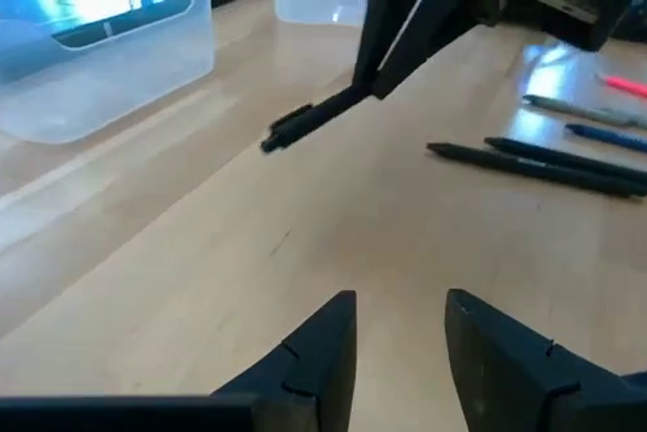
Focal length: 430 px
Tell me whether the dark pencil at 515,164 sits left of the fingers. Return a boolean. false
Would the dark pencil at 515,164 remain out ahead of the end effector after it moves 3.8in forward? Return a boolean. true
